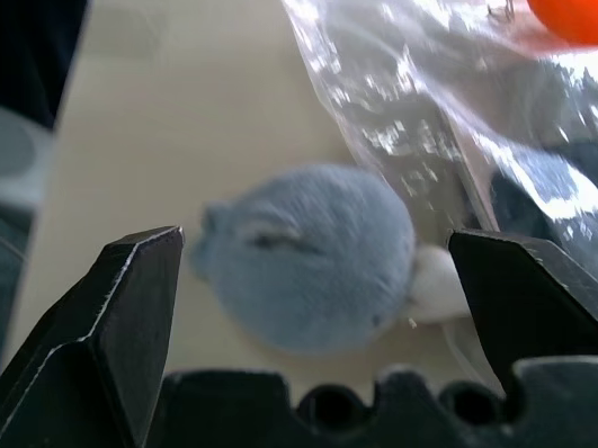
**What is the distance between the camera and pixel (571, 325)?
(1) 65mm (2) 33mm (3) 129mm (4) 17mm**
1

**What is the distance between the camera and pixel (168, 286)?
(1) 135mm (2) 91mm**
2

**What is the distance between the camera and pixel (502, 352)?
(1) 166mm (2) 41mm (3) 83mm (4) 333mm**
3

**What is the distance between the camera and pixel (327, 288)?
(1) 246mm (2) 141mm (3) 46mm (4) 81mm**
2

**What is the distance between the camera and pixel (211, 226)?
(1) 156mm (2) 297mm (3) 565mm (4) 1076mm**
1

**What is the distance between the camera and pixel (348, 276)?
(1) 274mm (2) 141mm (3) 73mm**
2

